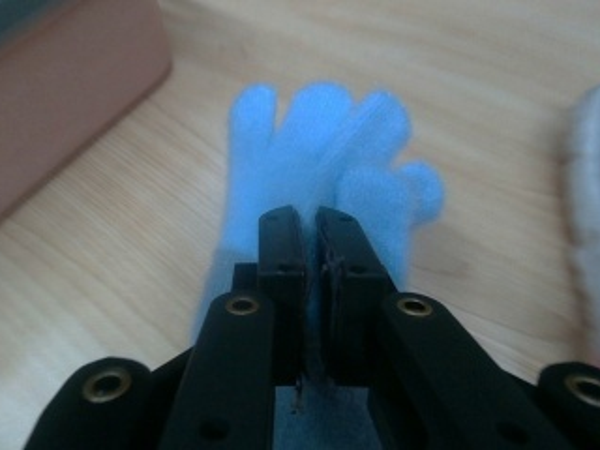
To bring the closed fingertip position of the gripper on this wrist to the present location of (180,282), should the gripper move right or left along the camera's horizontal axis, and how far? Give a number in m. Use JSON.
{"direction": "left", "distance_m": 0.051}

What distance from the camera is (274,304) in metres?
0.075

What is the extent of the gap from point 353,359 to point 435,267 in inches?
4.43

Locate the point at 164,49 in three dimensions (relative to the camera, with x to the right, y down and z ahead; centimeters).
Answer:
(-7.7, -9.9, 22.4)

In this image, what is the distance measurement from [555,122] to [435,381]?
0.687ft

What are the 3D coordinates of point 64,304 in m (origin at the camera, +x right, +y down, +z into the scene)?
(-0.104, 0.035, 0.170)

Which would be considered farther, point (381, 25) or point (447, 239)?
point (381, 25)

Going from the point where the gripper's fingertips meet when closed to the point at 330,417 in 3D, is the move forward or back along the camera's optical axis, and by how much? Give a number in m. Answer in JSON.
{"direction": "back", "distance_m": 0.033}

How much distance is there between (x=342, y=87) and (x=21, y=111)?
0.532 ft

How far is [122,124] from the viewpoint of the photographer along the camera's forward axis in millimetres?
222

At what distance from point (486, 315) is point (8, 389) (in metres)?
0.193

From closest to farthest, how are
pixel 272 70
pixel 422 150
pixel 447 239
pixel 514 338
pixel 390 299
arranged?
pixel 390 299 < pixel 514 338 < pixel 447 239 < pixel 422 150 < pixel 272 70

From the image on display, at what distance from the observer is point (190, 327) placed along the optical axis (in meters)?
0.166

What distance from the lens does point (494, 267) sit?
17.8cm

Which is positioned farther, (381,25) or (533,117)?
(381,25)

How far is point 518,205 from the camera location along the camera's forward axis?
7.60 inches

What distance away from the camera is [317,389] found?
0.080 metres

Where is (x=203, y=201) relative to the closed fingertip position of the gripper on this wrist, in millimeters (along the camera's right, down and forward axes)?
(-46, -18, 84)

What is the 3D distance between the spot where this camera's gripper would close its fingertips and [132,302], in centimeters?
9.6

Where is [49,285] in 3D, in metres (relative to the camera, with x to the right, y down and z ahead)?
(-0.113, 0.028, 0.175)

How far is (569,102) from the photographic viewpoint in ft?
0.734

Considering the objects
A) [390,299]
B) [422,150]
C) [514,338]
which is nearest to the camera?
[390,299]

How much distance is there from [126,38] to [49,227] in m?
0.102

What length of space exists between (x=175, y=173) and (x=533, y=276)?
0.169m

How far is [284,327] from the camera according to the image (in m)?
0.077

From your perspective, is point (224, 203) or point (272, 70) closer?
point (224, 203)

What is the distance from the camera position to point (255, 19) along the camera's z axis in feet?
0.873
